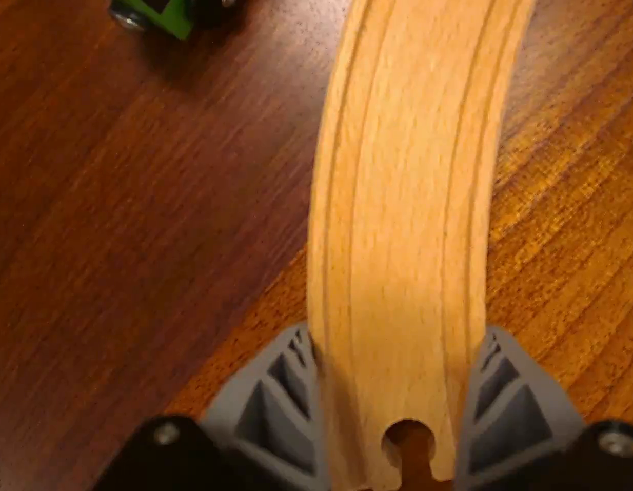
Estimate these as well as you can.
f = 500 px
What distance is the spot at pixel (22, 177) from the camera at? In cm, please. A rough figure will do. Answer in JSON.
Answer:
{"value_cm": 14}
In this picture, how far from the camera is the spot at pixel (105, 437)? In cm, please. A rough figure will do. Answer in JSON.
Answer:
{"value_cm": 14}
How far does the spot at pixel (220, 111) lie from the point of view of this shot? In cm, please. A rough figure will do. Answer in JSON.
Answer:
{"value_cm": 13}
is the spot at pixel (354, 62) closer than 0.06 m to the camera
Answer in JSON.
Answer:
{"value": false}
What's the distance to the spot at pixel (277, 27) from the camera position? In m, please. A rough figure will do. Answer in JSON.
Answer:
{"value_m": 0.12}
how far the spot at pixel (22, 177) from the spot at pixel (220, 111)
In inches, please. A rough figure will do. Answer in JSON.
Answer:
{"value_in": 2}
